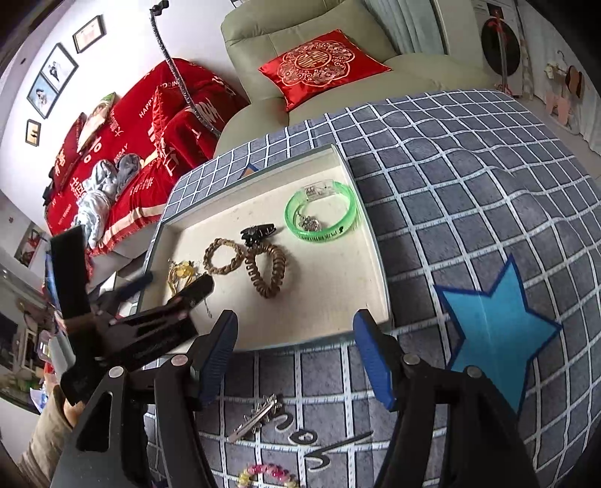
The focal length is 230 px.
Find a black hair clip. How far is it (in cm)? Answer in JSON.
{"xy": [253, 234], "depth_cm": 23.7}
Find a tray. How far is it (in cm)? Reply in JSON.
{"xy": [334, 278], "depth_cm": 19.7}
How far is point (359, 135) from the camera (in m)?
0.289
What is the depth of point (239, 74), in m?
0.863
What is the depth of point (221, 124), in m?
0.950
